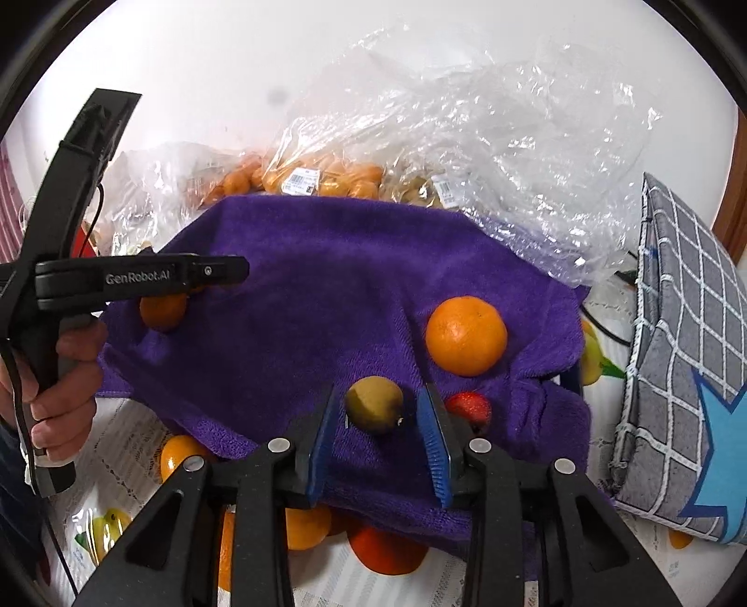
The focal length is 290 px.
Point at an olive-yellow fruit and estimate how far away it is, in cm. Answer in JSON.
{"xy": [374, 404], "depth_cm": 12.4}
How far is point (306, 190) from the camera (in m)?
0.298
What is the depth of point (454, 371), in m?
0.145
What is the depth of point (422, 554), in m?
0.097
